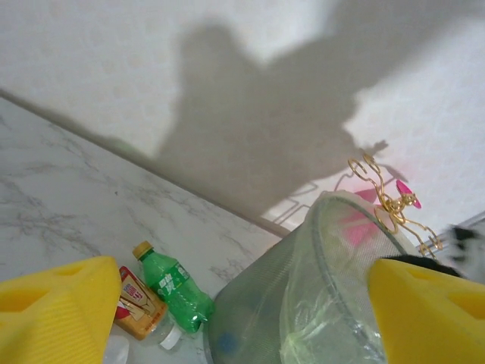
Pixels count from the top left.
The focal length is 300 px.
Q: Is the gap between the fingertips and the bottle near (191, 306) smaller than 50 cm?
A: Yes.
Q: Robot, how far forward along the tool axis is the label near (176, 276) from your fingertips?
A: It's 25.4 cm.
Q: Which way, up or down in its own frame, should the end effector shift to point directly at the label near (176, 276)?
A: In the gripper's frame, the vertical direction toward the label near (176, 276) is down.
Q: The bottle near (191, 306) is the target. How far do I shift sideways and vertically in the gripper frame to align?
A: Go 8.2 cm to the left and 32.0 cm down.
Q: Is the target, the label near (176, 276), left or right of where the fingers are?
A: Left, I think.
